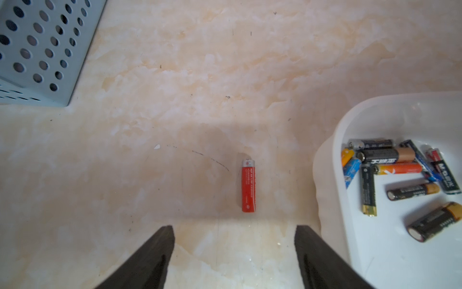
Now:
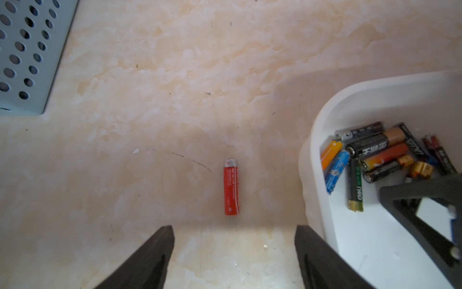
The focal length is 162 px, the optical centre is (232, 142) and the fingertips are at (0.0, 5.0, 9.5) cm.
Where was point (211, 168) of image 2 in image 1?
[229, 168]
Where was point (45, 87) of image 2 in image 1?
[71, 80]
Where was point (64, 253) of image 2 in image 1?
[84, 241]
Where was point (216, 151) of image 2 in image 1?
[234, 152]
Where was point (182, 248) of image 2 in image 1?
[200, 242]
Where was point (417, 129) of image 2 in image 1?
[422, 144]
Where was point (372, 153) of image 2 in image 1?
[380, 163]
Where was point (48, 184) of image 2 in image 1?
[71, 173]
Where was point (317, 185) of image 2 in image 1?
[339, 188]
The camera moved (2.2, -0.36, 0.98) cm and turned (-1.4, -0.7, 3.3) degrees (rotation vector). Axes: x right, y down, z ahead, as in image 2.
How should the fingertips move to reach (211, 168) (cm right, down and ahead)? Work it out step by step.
Match in image 1: (229, 168)
Lens distortion: small
Without the rotation = (229, 168) rotated by (1.4, 0.7, -3.3) degrees = (232, 164)
Shift in x = 232 - 211 = 21 px
Pixels from centre = 232 - 232 = 0 px
Depth = (focal length * move right - pixels from centre * move ahead) / shift = (162 * 2.2 - 0 * 0.98) / 21 = (356.4 - 0) / 21 = 356.4 / 21 = 17.0 cm
Right of the camera = (x - centre x) * depth / focal length = (211 - 232) * 17.0 / 162 = -2.2 cm
Down from the camera = (y - centre y) * depth / focal length = (168 - 142) * 17.0 / 162 = 2.7 cm
Offset = (right, down, depth) - fingertips = (-2.2, 2.7, 17.0) - (0.0, 5.0, 9.5) = (-2.2, -2.3, 7.5) cm
Between the fingers? no
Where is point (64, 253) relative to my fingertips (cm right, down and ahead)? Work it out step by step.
Match in image 1: (84, 241)
Lens distortion: small
Without the rotation = (84, 241) rotated by (1.4, 0.7, -3.3) degrees = (95, 243)
Shift in x = 95 - 64 = 31 px
Pixels from centre = 95 - 232 = -137 px
Depth = (focal length * move right - pixels from centre * move ahead) / shift = (162 * 2.2 - (-137) * 0.98) / 31 = (356.4 - (-134.26)) / 31 = 490.66 / 31 = 15.8 cm
Right of the camera: about -16.4 cm
Down from the camera: about 10.1 cm
Offset = (right, down, depth) - fingertips = (-16.4, 10.1, 15.8) - (0.0, 5.0, 9.5) = (-16.4, 5.1, 6.3) cm
Between the fingers? no
